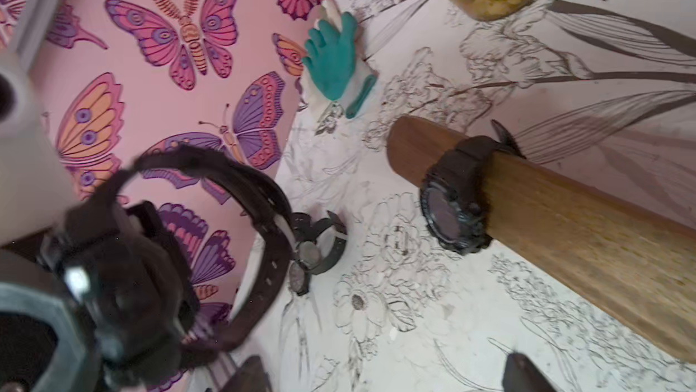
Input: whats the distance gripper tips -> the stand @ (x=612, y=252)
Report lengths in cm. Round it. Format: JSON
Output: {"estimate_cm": 14}
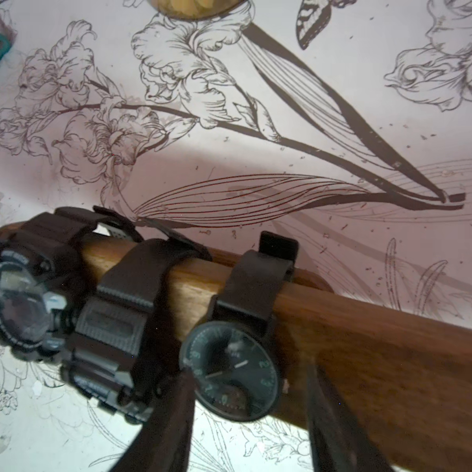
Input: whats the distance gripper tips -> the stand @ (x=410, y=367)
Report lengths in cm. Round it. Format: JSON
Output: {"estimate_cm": 5}
